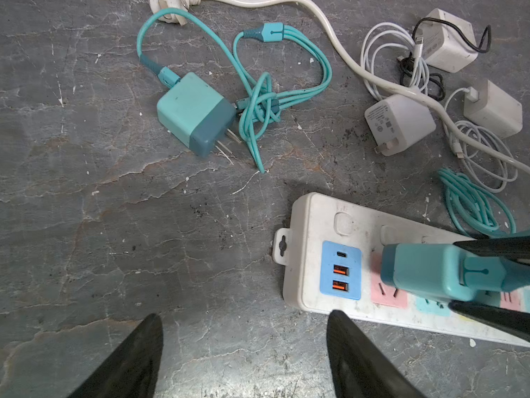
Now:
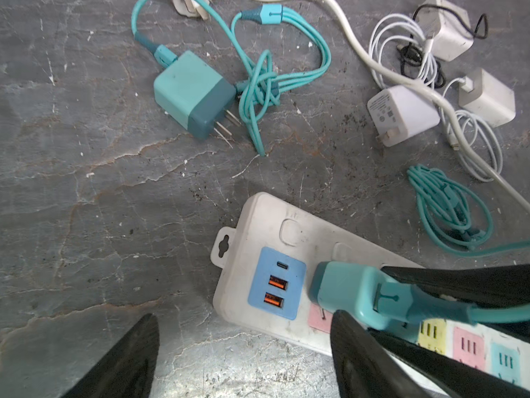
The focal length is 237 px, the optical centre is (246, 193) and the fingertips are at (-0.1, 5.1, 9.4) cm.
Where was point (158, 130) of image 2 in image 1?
[160, 148]
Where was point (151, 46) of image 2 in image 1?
[155, 67]
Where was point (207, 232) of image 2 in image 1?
[207, 248]
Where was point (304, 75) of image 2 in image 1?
[305, 91]
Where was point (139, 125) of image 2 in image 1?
[143, 144]
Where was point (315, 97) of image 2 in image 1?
[316, 113]
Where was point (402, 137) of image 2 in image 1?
[401, 147]
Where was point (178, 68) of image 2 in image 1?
[180, 90]
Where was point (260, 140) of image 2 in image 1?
[259, 158]
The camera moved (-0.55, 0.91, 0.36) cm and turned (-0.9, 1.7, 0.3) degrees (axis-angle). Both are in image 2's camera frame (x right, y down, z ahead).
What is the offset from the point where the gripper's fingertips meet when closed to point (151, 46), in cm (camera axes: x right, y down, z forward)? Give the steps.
Match in image 1: (155, 67)
Lens distortion: small
With the camera's turn undone = (155, 67) rotated by (0.9, -1.7, -0.3) degrees = (145, 61)
Shift in y = 61 - 46 = 15 px
Pixels from centre = 61 - 193 = -132 px
Depth = (focal length * move down - pixels from centre * move ahead) / shift = (237 * 0.91 - (-132) * 0.36) / 15 = (215.67 - (-47.52)) / 15 = 263.19 / 15 = 17.5 cm
Right of the camera ≈ -7.1 cm
Down from the camera ≈ -10.1 cm
Offset = (right, down, depth) - fingertips = (-7.1, -10.1, 17.5) - (-0.1, 5.1, 9.4) = (-7.0, -15.2, 8.1) cm
Would closing now pinch that exact spot? no
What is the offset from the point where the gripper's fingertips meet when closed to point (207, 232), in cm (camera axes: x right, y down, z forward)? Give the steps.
Match in image 1: (207, 248)
Lens distortion: small, but non-square pixels can throw off triangulation
Depth ≈ 17.2 cm
Right of the camera ≈ -2.8 cm
Down from the camera ≈ 2.6 cm
Offset = (right, down, depth) - fingertips = (-2.8, 2.6, 17.2) - (-0.1, 5.1, 9.4) = (-2.7, -2.5, 7.8) cm
Would closing now pinch that exact spot? no
